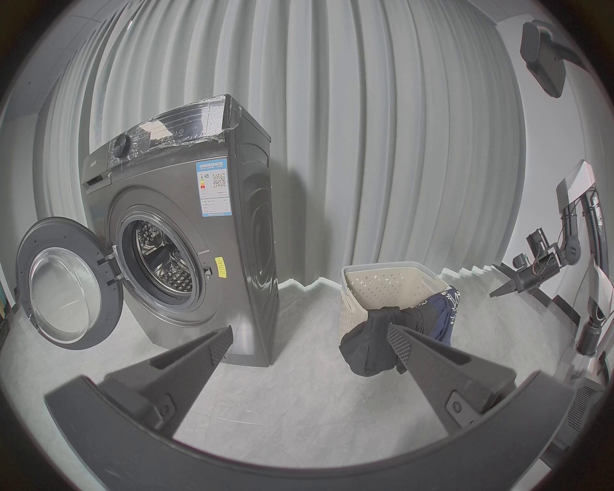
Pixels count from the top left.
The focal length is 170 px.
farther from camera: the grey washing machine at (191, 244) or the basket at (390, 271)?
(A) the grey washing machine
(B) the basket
(B)
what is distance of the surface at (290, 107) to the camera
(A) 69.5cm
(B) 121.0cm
(A)
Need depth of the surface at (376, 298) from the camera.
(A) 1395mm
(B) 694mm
(B)
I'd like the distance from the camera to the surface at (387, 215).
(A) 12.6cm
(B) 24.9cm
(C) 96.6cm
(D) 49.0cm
(C)
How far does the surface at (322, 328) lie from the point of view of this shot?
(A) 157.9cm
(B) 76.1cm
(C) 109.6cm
(B)
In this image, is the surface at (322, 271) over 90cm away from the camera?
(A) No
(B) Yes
(B)
